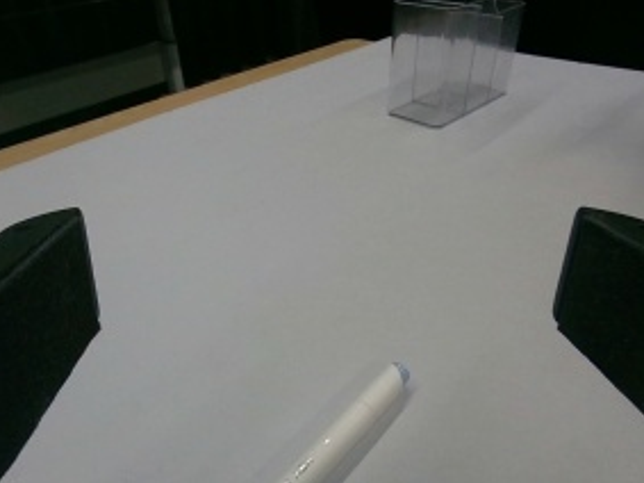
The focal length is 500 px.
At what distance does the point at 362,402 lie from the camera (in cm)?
20.8

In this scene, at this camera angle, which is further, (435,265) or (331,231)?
(331,231)

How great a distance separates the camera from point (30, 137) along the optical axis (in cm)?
168.8

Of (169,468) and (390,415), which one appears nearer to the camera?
(169,468)

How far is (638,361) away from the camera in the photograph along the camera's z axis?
0.256 ft

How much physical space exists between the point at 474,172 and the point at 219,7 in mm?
2493

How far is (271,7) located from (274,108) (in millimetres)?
2495

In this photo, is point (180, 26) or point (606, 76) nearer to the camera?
point (606, 76)

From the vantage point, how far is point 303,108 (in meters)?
0.521

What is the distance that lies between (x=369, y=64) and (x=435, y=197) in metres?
0.339

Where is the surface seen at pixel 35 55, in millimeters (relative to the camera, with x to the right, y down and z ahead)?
(-1075, -696, 1786)

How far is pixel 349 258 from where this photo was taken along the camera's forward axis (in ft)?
1.008

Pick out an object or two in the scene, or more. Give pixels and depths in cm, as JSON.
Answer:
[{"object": "glossy white plastic marker", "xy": [331, 447], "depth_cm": 19.1}]

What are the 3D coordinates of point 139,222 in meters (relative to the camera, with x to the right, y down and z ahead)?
(-0.131, -0.014, 0.347)

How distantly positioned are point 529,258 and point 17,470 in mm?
285

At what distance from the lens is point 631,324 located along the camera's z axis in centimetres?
7.9

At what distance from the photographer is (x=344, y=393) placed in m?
0.225

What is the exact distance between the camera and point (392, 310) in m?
0.269
